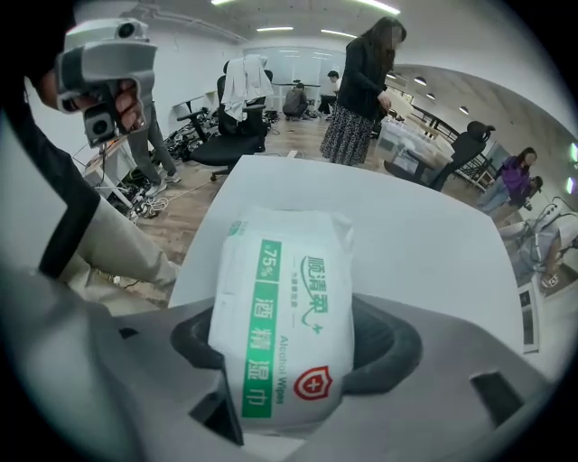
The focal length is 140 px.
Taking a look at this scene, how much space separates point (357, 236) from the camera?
185 millimetres

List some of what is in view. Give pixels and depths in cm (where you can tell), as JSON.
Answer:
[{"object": "alcohol wipes packet", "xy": [284, 316]}, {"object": "wood floor", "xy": [195, 217], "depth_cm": 108.8}]

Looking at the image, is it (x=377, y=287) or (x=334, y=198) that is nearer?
(x=377, y=287)

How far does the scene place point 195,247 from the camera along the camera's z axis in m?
0.162

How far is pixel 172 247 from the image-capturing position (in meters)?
0.919

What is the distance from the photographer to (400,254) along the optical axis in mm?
172

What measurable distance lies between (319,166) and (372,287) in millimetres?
237

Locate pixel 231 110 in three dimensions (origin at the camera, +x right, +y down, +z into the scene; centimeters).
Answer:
(-50.3, -101.0, 92.1)

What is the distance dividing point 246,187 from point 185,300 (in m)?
0.191

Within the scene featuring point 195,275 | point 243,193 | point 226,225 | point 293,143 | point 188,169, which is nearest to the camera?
point 195,275

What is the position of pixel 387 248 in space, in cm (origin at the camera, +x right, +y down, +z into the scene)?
(14.8, 3.4, 17.6)

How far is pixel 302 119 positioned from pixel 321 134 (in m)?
1.048

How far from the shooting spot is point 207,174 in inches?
55.25

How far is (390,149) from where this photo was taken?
2.830ft

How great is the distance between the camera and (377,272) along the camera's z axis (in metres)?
0.158

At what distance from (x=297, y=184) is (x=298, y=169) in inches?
1.82

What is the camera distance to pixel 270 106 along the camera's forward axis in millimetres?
3022

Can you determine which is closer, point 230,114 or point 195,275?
point 195,275
